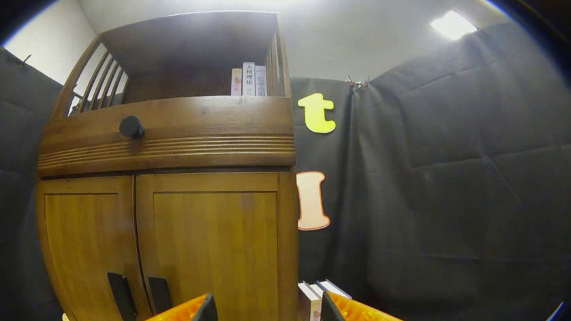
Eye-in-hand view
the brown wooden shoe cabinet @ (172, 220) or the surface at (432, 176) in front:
The brown wooden shoe cabinet @ (172, 220)
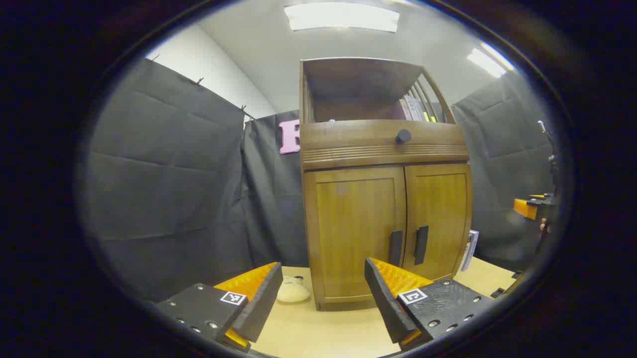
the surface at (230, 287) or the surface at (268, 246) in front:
The surface at (230, 287)
